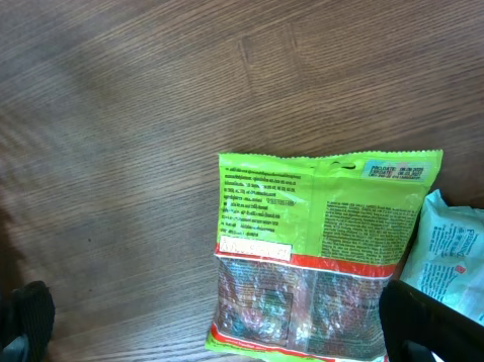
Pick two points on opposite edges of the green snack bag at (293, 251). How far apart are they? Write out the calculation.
Actual size ≈ 12.5 cm
Edge pixels: (214, 246), (400, 259)
Size in the image = √((400 - 214)² + (259 - 246)²) = 186 px
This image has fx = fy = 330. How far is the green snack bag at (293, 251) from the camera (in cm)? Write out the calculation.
Distance = focal length · actual size / size in the image = 330 · 12.5 / 186 = 22.2 cm
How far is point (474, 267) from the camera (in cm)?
20.6
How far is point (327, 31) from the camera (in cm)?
23.2
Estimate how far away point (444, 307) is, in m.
0.074
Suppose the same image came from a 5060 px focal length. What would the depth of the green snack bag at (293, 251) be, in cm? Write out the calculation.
Distance = focal length · actual size / size in the image = 5060 · 12.5 / 186 = 340.1 cm
